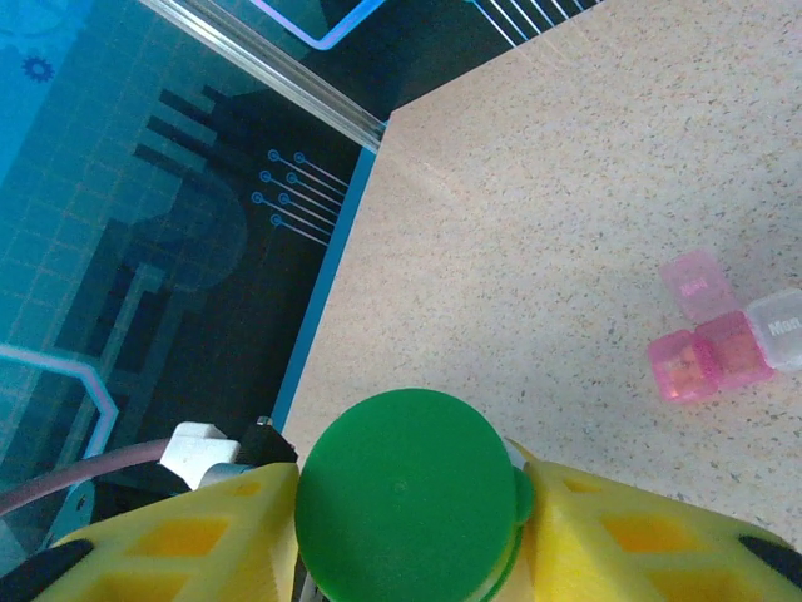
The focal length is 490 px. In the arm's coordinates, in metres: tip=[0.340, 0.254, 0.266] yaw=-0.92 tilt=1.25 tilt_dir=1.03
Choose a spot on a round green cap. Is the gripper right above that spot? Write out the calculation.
Round green cap: at (407, 496)
Where the gripper would land: (410, 488)
Offset right in the picture ≈ 0.009 m
Offset up in the picture ≈ -0.004 m
Picture right, in the arm's axes = (cos(yaw), sin(yaw)) = (cos(-0.92), sin(-0.92)) = (0.606, -0.796)
Picture up, in the arm's axes = (-sin(yaw), cos(yaw)) = (0.796, 0.606)
Move = offset right × picture right + offset up × picture up = 0.009 × (0.606, -0.796) + (-0.004) × (0.796, 0.606) = (0.002, -0.010) m
Goal = tip + move = (0.340, 0.254) + (0.002, -0.010) = (0.342, 0.244) m
Distance to move = √(0.002² + (-0.010)²) = 0.010 m
Lined up (within 0.02 m)? 0.010 < 0.02, so yes
